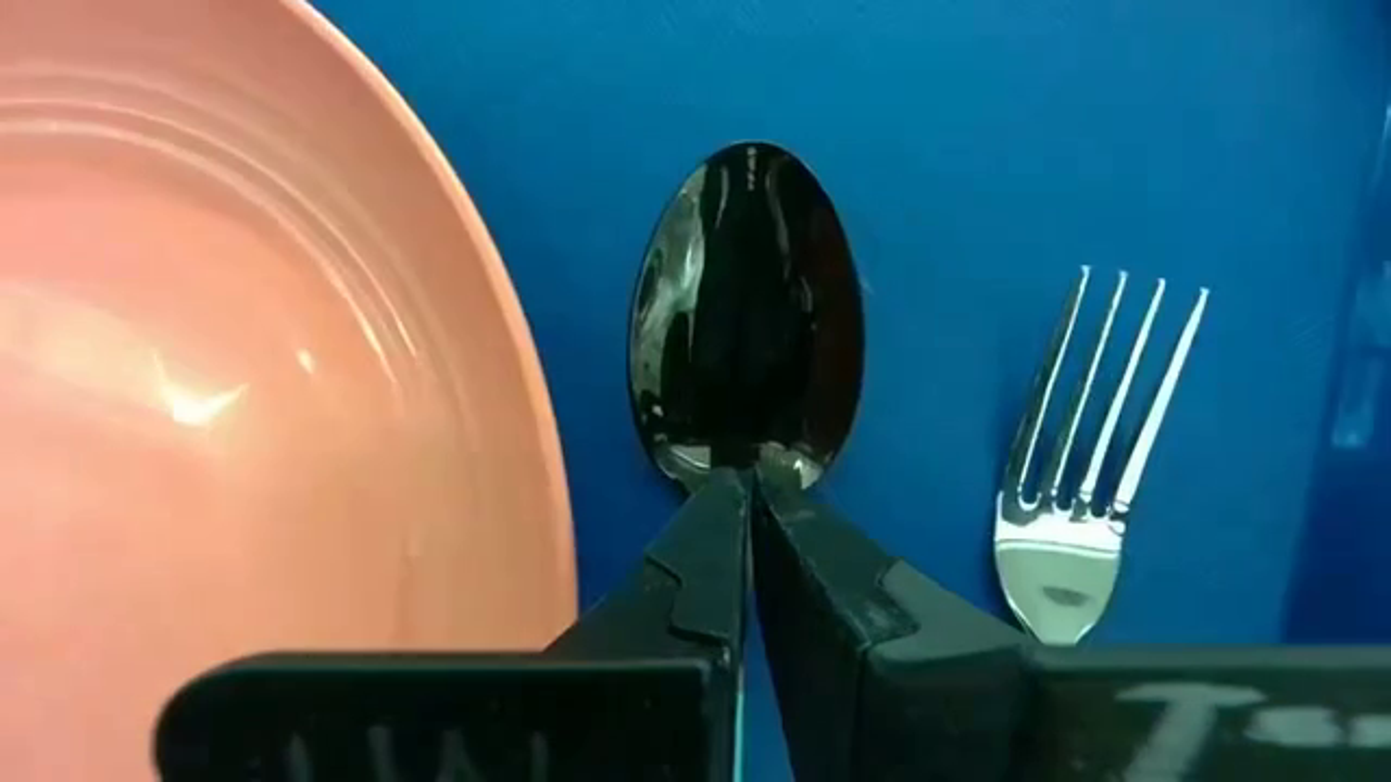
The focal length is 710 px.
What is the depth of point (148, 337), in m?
0.132
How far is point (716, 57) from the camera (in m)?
0.151
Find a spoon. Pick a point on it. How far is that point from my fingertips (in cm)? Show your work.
Where the fingertips would meet: pixel (761, 508), depth ≈ 10.9 cm
Spoon: pixel (746, 305), depth ≈ 13.0 cm
Forward = object depth - fingertip depth = 13.0 - 10.9 = 2.1 cm
Right of the fingertips ≈ -0.1 cm
Down from the fingertips ≈ -3.4 cm
Distance = √(forward² + right² + down²) = √(2.1² + (-0.1)² + (-3.4)²) = 4.0 cm
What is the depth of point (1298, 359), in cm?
14.3
